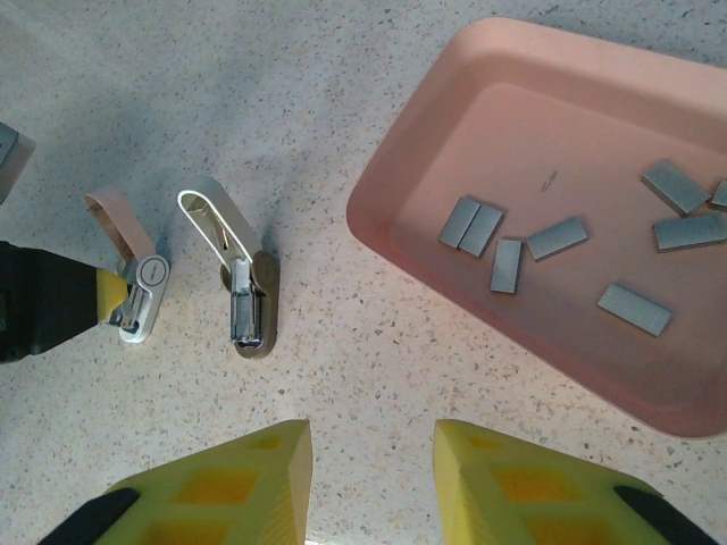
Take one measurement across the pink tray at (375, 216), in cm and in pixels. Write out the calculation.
Actual span: about 13.6 cm
Opposite edges: (518, 343), (694, 64)
Span in the image = sqrt((694 - 518)^2 + (343 - 64)^2) = 330 px
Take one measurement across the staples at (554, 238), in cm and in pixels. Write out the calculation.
Actual span: about 2.7 cm
Opposite edges: (529, 250), (583, 226)
Span in the image = sqrt((583 - 529)^2 + (250 - 226)^2) = 59 px
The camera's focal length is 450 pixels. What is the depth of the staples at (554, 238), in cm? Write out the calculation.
Distance from the camera = focal length * actual span / span in the image = 450 * 2.7 / 59 = 20.6 cm
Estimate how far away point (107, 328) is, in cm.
34.7
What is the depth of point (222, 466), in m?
0.07
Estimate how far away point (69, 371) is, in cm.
35.4
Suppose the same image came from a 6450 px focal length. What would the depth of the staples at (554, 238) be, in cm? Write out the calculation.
Distance from the camera = focal length * actual span / span in the image = 6450 * 2.7 / 59 = 295.2 cm
